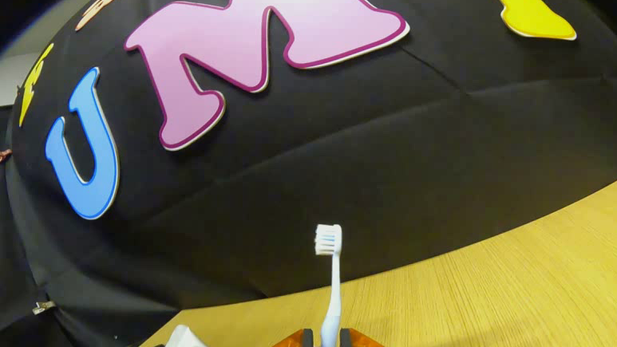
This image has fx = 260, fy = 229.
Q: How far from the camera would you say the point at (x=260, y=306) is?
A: Around 16.1 in.
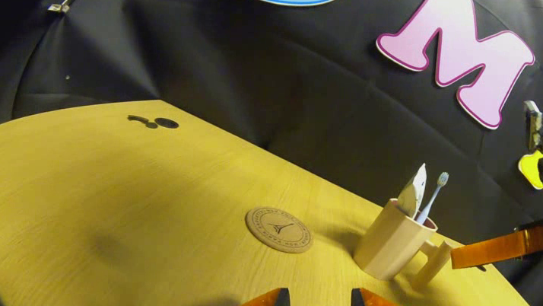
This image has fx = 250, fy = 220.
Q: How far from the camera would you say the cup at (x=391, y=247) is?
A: Around 9.3 in.
